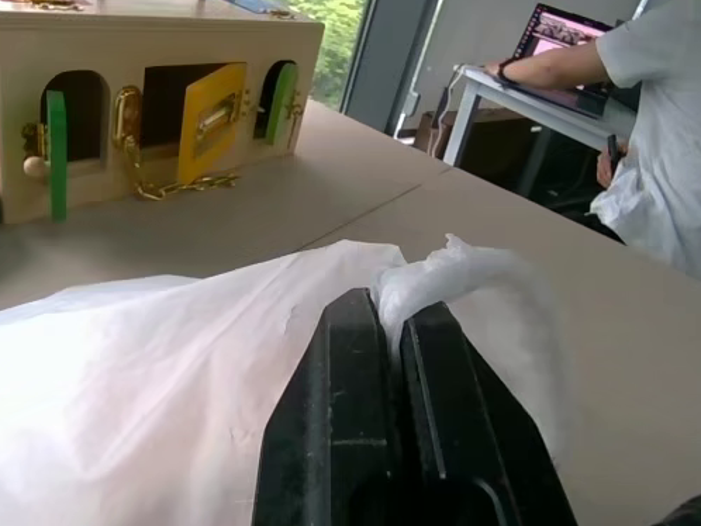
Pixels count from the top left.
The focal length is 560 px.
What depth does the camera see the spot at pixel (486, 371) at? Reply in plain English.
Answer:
The spot at pixel (486, 371) lies at roughly 7.1 centimeters from the camera.
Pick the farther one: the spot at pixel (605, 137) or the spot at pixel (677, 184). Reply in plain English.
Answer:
As for the spot at pixel (605, 137) and the spot at pixel (677, 184), the farther away is the spot at pixel (605, 137).
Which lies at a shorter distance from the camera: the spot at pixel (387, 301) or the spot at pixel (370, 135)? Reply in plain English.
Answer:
The spot at pixel (387, 301) and the spot at pixel (370, 135) differ in depth, and the closer of them is the spot at pixel (387, 301).
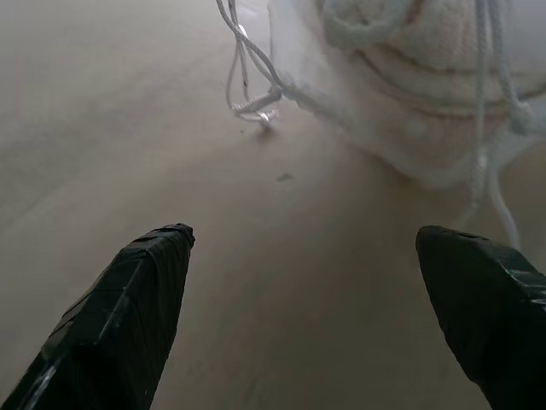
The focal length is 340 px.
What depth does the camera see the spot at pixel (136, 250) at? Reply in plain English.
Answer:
The spot at pixel (136, 250) lies at roughly 7.3 centimeters from the camera.
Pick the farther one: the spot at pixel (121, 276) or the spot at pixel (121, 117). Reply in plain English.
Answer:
As for the spot at pixel (121, 276) and the spot at pixel (121, 117), the farther away is the spot at pixel (121, 117).
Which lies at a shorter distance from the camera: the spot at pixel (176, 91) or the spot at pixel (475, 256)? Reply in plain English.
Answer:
The spot at pixel (176, 91) and the spot at pixel (475, 256) differ in depth, and the closer of them is the spot at pixel (475, 256).
